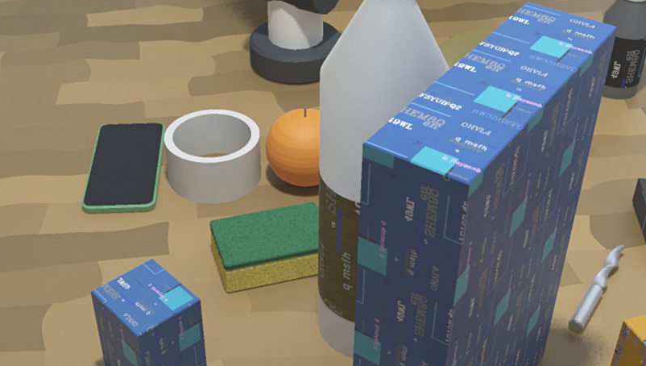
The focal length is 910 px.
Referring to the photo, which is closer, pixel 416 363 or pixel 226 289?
pixel 416 363

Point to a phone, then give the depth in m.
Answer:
(125, 168), 0.901 m

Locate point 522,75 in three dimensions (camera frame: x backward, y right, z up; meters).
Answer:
(-0.502, 0.109, 0.059)

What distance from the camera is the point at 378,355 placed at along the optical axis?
0.525 meters

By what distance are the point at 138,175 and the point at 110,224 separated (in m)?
0.068

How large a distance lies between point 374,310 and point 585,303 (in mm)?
309

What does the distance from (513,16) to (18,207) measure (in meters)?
0.522

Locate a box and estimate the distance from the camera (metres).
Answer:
[150, 324], 0.635 metres

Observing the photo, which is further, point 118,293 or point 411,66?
point 118,293

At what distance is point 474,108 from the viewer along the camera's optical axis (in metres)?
0.474

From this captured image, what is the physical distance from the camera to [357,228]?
63.8 centimetres

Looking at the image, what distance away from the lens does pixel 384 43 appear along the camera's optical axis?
1.866 ft

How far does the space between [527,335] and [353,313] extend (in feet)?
0.424

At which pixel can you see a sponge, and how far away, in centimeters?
(267, 246), 77.5 centimeters

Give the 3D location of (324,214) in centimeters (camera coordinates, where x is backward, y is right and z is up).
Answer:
(-65.9, 0.1, -2.3)

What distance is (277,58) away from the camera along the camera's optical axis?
1.032m

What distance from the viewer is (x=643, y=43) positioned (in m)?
0.993

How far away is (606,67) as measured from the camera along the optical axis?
0.563 m

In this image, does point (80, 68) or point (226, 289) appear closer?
point (226, 289)

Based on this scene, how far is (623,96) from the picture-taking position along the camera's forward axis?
3.375ft
